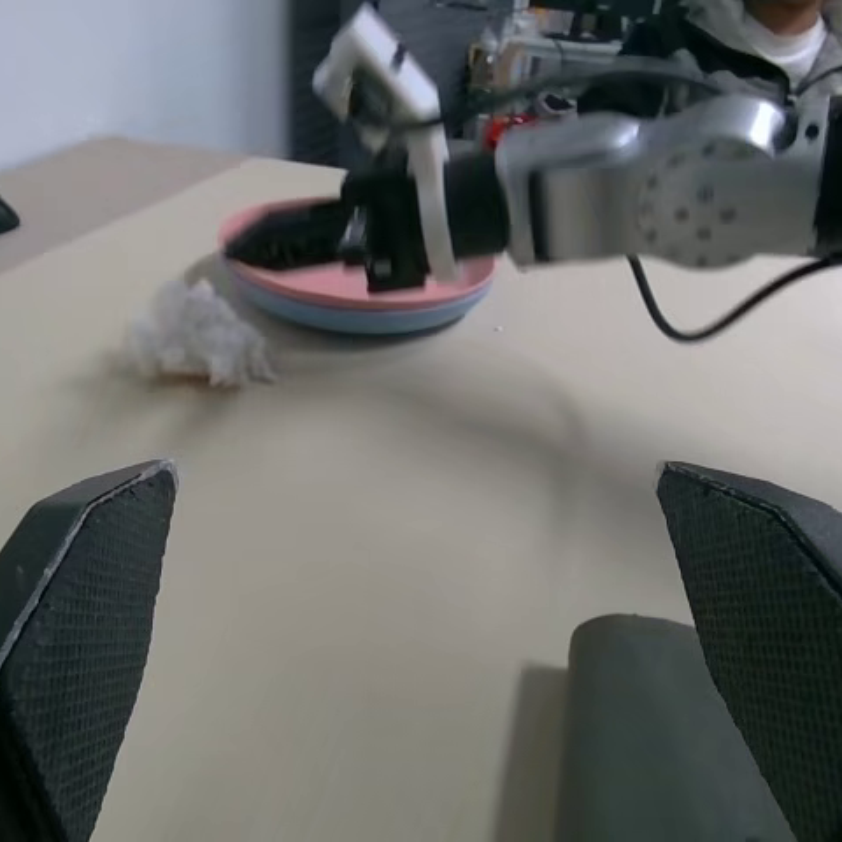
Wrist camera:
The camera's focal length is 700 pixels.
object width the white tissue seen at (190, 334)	0.07 metres.
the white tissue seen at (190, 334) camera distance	0.37 metres.
